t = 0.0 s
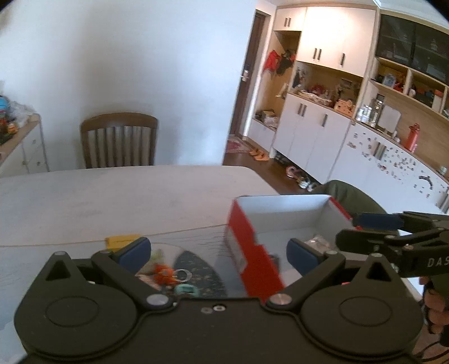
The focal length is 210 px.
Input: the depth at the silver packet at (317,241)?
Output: 43.2 cm
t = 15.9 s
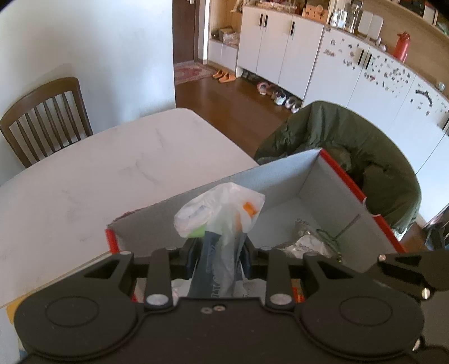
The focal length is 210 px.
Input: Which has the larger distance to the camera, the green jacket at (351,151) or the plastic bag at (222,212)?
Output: The green jacket
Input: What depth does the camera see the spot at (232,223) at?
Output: 12.1 cm
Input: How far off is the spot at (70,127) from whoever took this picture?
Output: 80.2 cm
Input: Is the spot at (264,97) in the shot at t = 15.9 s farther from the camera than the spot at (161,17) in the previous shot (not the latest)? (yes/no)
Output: Yes
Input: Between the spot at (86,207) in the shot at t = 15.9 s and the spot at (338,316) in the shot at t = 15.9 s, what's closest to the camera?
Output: The spot at (338,316) in the shot at t = 15.9 s
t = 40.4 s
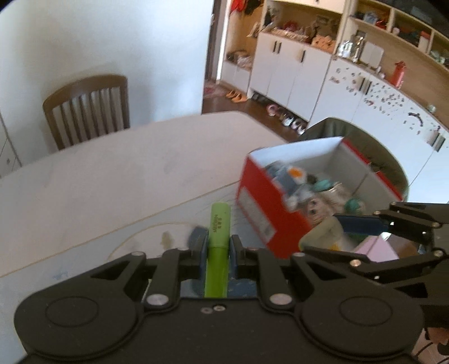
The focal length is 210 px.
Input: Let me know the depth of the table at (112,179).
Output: 38.5 cm
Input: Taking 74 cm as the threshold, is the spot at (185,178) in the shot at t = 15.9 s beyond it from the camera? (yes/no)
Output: No
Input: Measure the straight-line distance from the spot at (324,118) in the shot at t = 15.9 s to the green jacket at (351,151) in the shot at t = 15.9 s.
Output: 12.8 cm
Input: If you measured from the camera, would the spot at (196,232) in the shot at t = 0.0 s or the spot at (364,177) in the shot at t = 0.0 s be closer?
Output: The spot at (196,232) in the shot at t = 0.0 s
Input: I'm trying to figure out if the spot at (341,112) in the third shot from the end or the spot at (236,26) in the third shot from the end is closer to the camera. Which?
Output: The spot at (236,26) in the third shot from the end
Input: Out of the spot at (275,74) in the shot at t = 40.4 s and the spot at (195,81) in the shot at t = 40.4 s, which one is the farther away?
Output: The spot at (275,74) in the shot at t = 40.4 s
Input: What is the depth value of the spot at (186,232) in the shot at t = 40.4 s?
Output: 33.1 cm
